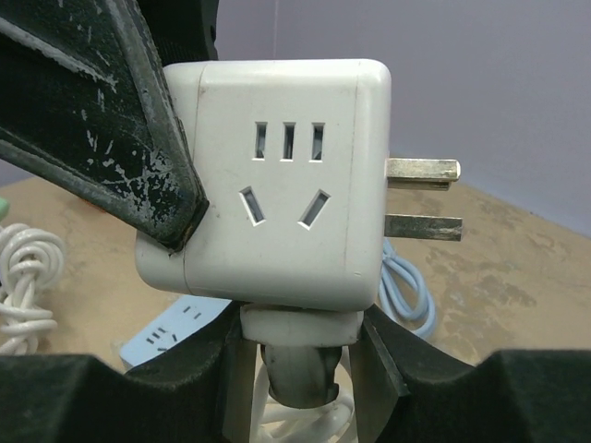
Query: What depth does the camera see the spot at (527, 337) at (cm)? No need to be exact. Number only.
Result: 39
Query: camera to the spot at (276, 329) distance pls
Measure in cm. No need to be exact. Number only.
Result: 10
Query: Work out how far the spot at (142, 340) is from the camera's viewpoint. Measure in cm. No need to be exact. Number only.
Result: 33
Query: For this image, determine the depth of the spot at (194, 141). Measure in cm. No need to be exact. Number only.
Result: 9
